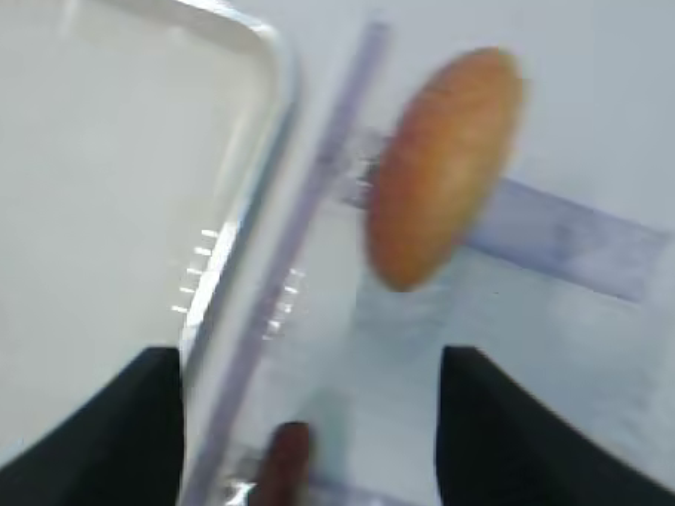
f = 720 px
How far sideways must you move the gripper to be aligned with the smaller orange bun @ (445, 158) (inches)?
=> Right by 1.7 inches
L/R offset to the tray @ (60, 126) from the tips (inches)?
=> Left by 4.2 inches
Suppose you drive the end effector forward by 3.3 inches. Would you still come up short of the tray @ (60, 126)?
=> Yep
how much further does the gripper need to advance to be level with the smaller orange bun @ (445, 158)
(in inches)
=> Approximately 4.7 inches
